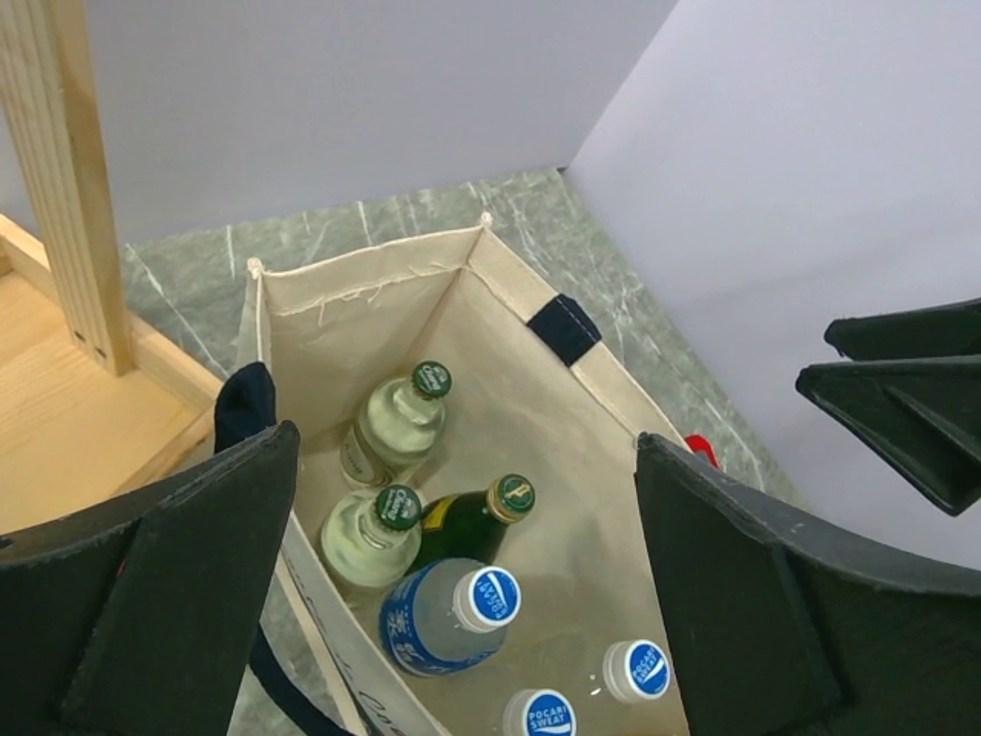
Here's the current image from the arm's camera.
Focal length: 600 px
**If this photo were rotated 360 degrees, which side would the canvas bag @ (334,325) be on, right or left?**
Left

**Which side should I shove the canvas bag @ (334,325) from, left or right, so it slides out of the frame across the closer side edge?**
Right

